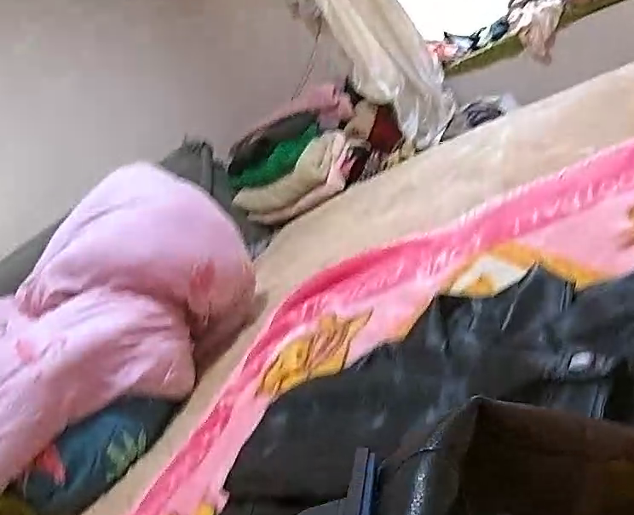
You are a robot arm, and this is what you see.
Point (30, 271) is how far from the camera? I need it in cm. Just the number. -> 166.5
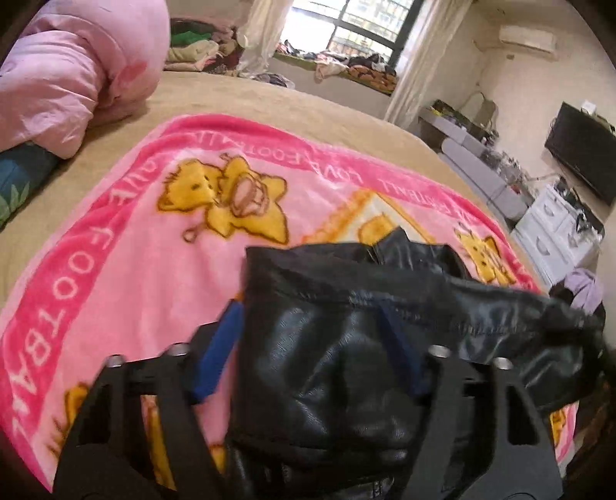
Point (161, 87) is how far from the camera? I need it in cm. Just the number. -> 74.4
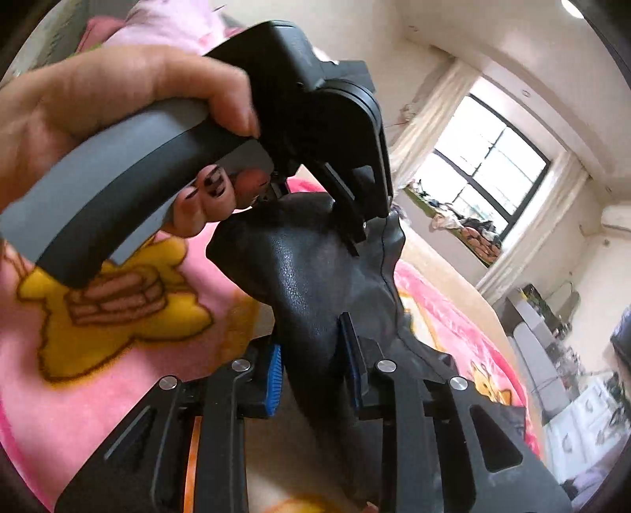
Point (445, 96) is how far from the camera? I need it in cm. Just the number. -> 200.3
